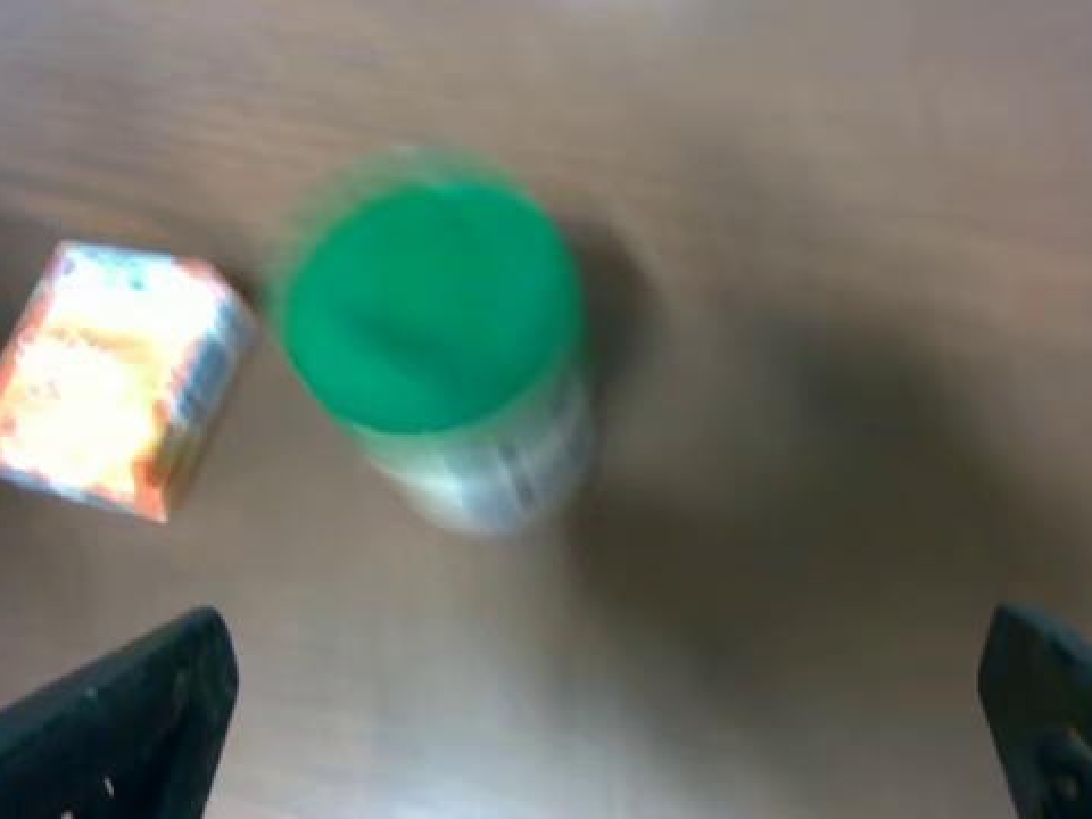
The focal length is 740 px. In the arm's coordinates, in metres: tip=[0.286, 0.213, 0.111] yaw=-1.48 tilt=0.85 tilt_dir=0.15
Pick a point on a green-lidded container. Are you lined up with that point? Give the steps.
Green-lidded container: at (428, 296)
Spot straight below the gripper: (632, 710)
Offset right in the image ≈ -0.040 m
Offset up in the image ≈ 0.080 m
Image right, in the arm's axes = (cos(yaw), sin(yaw)) = (cos(-1.48), sin(-1.48)) = (0.091, -0.996)
Image up, in the arm's axes = (-sin(yaw), cos(yaw)) = (0.996, 0.091)
Move = offset right * image right + offset up * image up = -0.040 * (0.091, -0.996) + 0.080 * (0.996, 0.091) = (0.076, 0.047) m
New position = tip + move = (0.286, 0.213) + (0.076, 0.047) = (0.362, 0.260) m
Distance to move = sqrt(0.076^2 + 0.047^2) = 0.089 m
Lined up (within 0.02 m)? 0.089 >= 0.02, so no
